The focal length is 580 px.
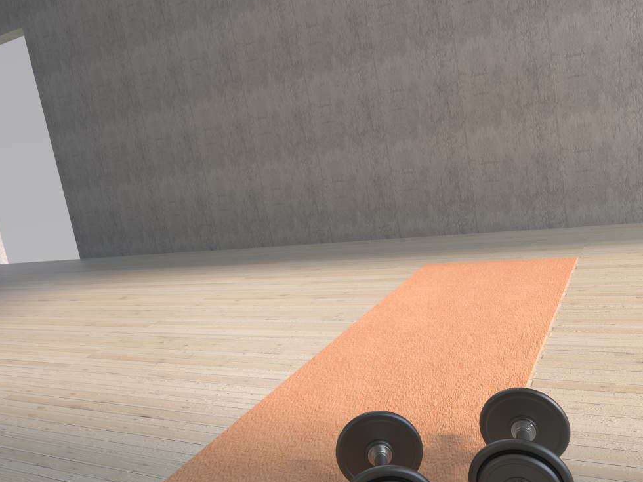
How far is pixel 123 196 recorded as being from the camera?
487 centimetres

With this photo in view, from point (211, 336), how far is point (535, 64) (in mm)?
2218

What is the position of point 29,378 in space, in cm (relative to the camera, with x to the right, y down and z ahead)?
(-115, 54, 228)

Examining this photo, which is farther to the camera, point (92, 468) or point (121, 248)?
point (121, 248)

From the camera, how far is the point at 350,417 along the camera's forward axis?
5.00ft

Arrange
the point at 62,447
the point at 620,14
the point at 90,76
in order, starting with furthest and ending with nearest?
the point at 90,76
the point at 620,14
the point at 62,447

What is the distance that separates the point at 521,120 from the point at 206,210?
2.39 metres

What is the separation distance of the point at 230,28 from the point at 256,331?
247 centimetres

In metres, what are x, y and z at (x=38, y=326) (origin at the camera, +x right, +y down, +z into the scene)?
(-1.50, 0.45, 3.09)

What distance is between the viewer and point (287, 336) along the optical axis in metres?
2.25

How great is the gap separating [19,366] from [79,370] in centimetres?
38

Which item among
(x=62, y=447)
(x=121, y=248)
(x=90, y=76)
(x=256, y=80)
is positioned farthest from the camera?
(x=121, y=248)

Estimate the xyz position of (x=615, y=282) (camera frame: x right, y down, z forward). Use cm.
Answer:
(112, 16, 222)

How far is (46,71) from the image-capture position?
496cm

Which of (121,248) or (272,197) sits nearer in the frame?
(272,197)

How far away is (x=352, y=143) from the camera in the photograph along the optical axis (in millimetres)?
3759

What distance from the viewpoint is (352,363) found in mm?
1870

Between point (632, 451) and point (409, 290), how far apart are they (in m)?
1.42

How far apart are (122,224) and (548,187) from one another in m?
3.43

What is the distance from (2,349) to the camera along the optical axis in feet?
9.01

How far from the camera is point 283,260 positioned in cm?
371

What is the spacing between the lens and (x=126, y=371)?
2166 millimetres

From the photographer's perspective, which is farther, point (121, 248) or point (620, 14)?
point (121, 248)
